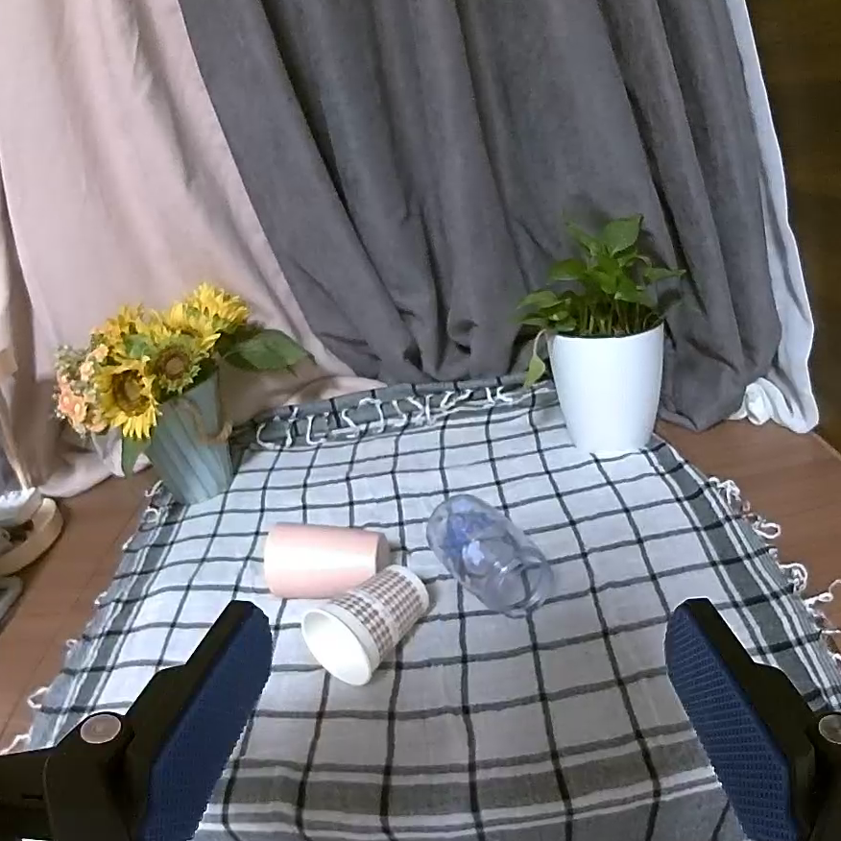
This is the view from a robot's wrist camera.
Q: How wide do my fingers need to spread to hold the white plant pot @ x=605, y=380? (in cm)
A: 12.0 centimeters
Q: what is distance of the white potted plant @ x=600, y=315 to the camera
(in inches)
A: 25.9 inches
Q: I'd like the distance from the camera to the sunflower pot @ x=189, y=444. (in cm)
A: 70.6 centimeters
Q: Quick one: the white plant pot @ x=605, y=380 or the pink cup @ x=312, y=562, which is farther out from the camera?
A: the white plant pot
